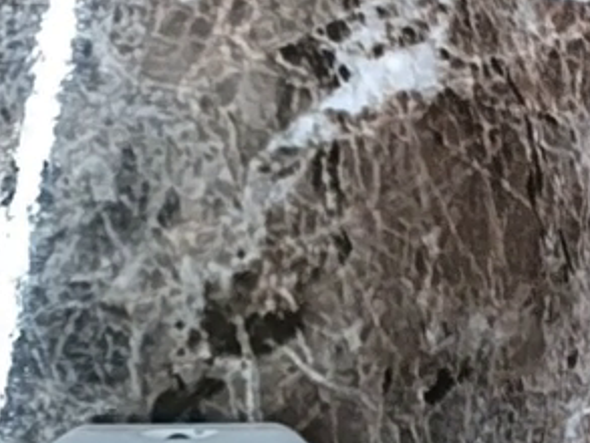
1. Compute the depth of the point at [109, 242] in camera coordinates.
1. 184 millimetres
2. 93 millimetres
2
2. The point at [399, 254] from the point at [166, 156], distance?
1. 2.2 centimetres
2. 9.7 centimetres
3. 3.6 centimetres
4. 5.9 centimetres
3
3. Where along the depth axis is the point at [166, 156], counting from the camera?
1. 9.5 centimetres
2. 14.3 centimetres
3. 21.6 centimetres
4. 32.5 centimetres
1
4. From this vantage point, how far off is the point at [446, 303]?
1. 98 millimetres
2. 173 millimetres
1
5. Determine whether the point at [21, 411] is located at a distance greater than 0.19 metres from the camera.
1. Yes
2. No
2
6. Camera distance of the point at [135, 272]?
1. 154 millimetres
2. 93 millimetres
2
